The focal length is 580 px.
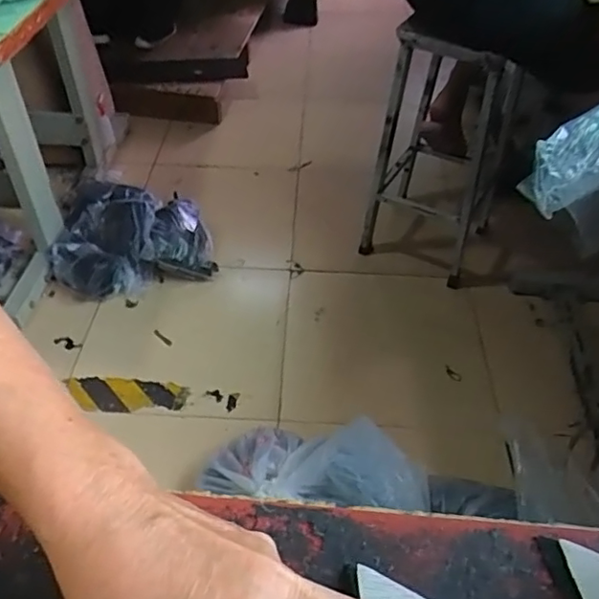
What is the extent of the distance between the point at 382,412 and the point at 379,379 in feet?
0.303

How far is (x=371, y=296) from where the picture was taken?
1.545 meters

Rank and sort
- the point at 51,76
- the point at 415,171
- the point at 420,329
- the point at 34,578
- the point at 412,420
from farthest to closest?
the point at 415,171 > the point at 51,76 > the point at 420,329 > the point at 412,420 > the point at 34,578

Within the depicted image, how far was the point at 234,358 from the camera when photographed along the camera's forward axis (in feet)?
4.611

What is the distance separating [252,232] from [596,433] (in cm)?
114.6

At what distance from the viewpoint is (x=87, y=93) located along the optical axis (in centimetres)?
171.0

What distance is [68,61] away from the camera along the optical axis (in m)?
1.615

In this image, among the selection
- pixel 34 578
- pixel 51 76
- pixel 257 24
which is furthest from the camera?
pixel 257 24

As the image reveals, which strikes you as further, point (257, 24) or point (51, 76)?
point (257, 24)

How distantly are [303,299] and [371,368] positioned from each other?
0.274m

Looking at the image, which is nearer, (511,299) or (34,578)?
(34,578)

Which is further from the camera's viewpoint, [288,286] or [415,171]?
[415,171]

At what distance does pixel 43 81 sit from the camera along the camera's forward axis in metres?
1.596

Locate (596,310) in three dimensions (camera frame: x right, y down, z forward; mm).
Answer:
(772, 29, 1506)

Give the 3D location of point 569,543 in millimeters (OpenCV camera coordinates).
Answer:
(138, 124, 295)

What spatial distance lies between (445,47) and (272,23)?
1709 mm

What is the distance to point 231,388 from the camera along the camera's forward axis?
132.3cm

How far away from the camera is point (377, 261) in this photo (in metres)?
1.609

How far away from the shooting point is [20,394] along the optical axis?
0.240 meters

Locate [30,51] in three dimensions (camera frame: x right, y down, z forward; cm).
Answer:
(-71.5, -65.9, 153.9)

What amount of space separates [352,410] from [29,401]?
1.077 metres

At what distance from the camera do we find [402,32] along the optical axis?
4.051 feet

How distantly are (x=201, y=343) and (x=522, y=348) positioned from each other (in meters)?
0.787
